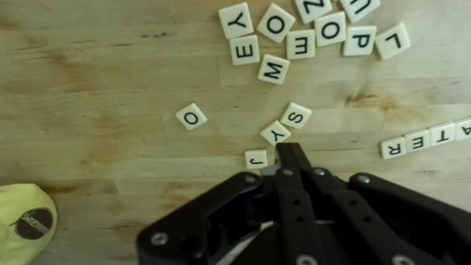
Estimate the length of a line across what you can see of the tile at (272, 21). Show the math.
Actual size ≈ 1.9 cm
Edges: (263, 15), (288, 31)
Apparent size = sqrt((288 - 263)^2 + (31 - 15)^2) = 30 px
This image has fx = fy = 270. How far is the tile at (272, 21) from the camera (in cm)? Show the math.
Depth = focal length * actual size / apparent size = 270 * 1.9 / 30 = 17.1 cm
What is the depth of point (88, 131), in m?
0.232
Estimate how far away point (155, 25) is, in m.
0.180
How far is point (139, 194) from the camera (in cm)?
27.7
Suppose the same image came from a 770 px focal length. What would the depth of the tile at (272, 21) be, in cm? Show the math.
Depth = focal length * actual size / apparent size = 770 * 1.9 / 30 = 48.8 cm
